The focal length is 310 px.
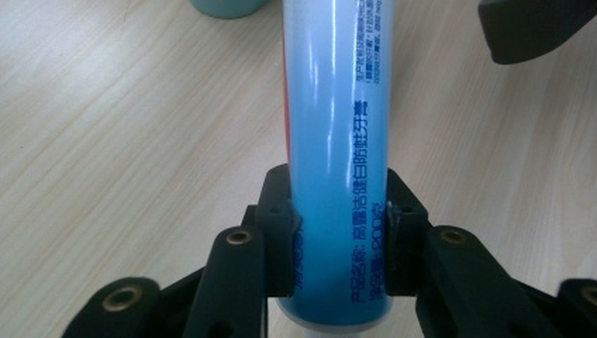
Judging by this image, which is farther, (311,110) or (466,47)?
(466,47)

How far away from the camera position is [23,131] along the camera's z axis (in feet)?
0.643

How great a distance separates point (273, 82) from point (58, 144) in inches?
5.65

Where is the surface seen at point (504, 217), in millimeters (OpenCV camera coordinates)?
(118, 28, 174)

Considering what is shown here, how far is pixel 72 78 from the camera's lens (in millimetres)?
211

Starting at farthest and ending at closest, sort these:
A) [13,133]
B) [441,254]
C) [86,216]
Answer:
[13,133] > [86,216] > [441,254]

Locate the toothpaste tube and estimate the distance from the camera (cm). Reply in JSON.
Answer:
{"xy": [334, 141], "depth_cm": 7.6}

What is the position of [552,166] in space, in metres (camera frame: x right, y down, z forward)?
(0.156, -0.001, 0.186)

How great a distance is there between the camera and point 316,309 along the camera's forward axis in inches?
3.13

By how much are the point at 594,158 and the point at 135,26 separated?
1.067 feet

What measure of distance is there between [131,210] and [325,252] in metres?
0.143

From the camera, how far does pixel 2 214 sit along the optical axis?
17.6 centimetres

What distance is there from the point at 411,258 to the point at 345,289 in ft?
0.061

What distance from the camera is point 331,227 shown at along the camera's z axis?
7.8 centimetres

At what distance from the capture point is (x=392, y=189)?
3.46 inches

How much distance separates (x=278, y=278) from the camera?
0.079m

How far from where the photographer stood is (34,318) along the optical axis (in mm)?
156

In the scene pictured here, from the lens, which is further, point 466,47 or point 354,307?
point 466,47
